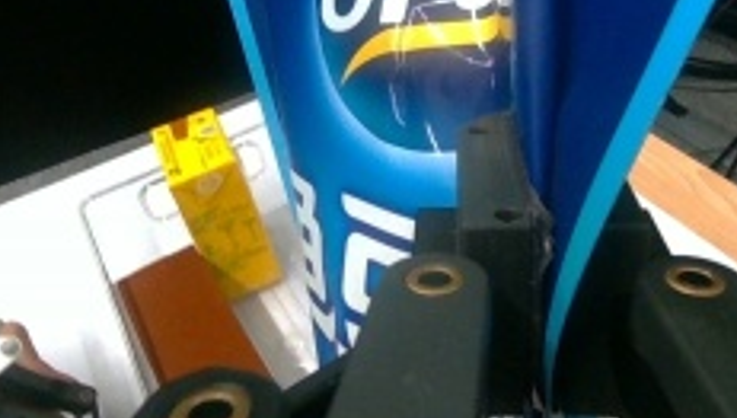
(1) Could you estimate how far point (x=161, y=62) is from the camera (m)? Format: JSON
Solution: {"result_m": 1.566}
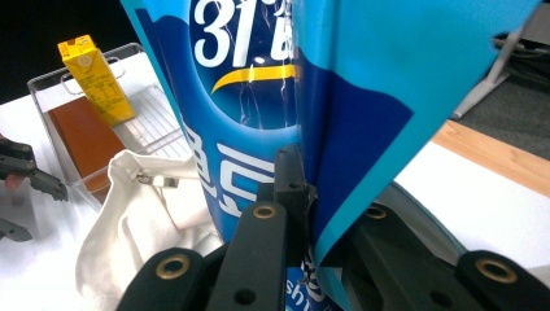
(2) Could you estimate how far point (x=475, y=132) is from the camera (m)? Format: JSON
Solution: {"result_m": 0.373}
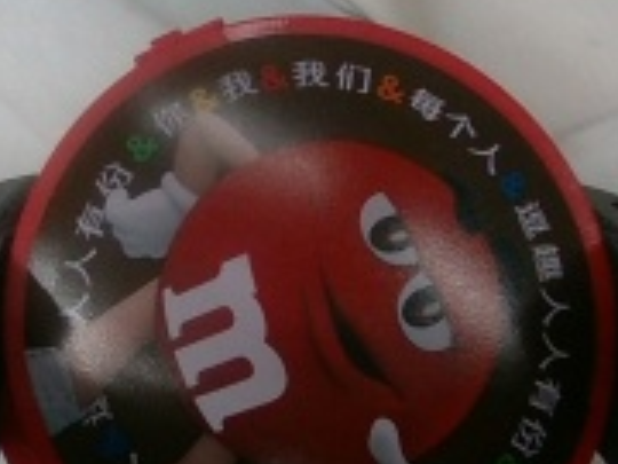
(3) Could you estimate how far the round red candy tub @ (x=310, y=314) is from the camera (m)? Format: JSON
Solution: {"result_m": 0.080}
